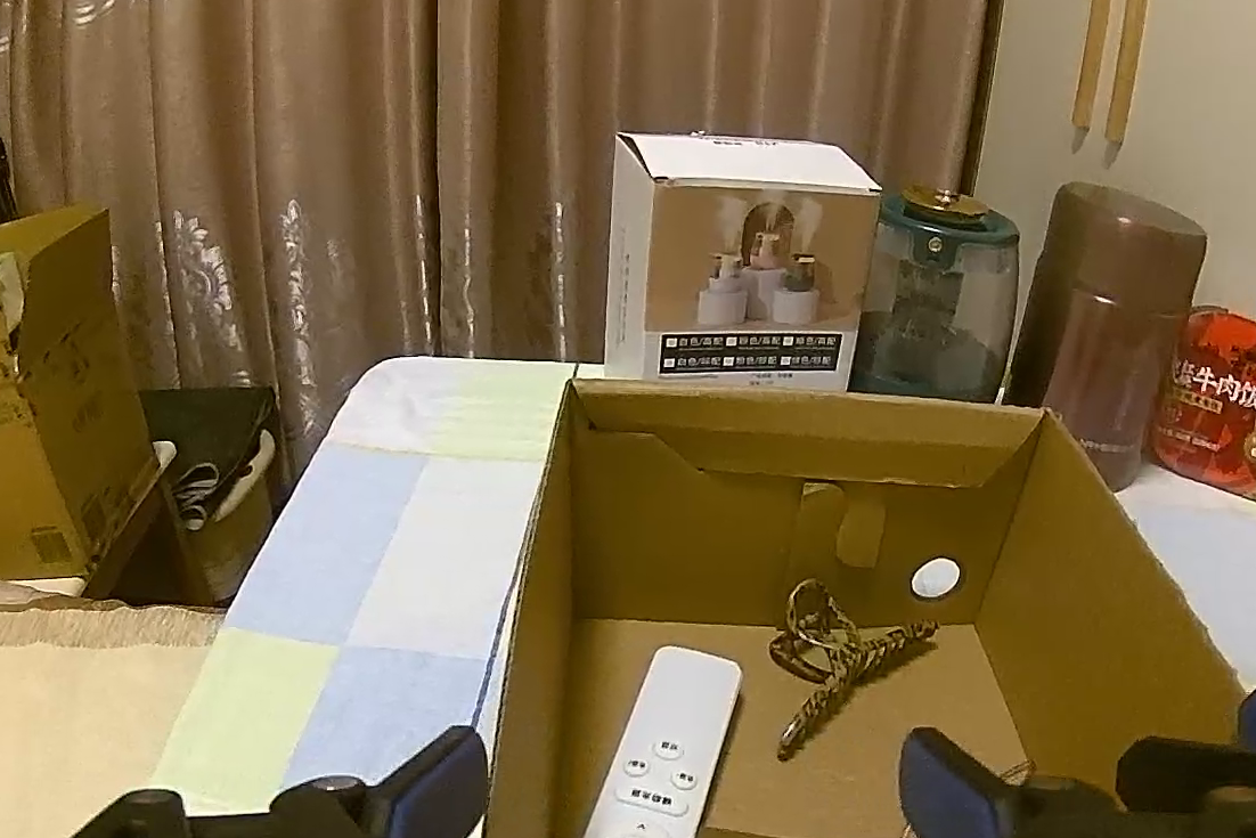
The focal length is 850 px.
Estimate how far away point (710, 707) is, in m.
0.348
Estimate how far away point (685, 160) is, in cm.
43.8
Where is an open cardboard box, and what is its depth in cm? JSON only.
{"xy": [527, 610], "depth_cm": 24.5}
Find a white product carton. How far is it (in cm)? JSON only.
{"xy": [743, 291], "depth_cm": 46.2}
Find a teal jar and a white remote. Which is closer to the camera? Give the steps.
Teal jar: at (943, 302), depth ≈ 49.0 cm
White remote: at (646, 798), depth ≈ 31.1 cm
Compare the depths: 31.1 < 49.0
Closer to the camera: white remote
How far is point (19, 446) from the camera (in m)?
0.730
